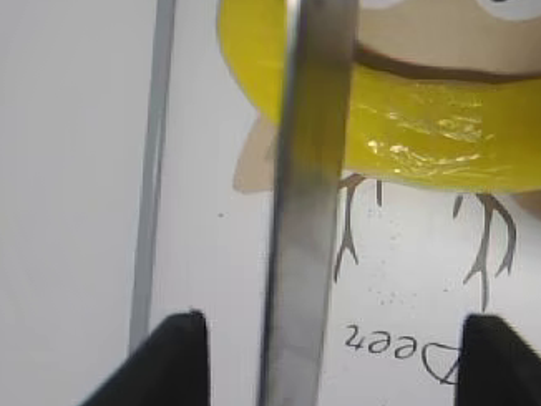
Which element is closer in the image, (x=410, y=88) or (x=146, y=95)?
(x=410, y=88)

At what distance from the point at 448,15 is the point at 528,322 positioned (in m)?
0.11

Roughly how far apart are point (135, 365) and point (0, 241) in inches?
10.83

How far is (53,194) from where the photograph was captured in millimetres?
345

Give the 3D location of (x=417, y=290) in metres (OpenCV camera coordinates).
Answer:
(0.051, 0.031, 0.285)

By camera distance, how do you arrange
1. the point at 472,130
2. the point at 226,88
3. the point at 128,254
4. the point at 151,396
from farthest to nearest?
1. the point at 128,254
2. the point at 226,88
3. the point at 472,130
4. the point at 151,396

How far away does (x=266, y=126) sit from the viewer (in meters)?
0.30

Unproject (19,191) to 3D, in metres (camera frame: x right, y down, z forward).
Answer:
(-0.106, -0.005, 0.353)

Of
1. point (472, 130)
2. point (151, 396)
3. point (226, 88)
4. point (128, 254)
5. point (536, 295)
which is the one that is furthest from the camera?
point (128, 254)

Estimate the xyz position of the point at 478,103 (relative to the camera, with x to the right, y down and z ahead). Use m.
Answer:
(0.062, -0.029, 0.238)

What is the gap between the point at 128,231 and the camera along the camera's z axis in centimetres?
33.2

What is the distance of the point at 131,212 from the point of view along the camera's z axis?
331 millimetres

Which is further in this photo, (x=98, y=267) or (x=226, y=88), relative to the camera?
(x=98, y=267)

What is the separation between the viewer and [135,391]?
0.10m

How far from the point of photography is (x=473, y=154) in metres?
0.24

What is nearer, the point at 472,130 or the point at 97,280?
the point at 472,130

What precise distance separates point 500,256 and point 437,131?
0.06 m

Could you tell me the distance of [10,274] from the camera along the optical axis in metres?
0.36

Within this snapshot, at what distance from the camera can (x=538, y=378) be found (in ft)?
0.32

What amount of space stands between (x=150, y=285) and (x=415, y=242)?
109 millimetres

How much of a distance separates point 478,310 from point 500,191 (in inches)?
1.96

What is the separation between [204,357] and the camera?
11.7 cm
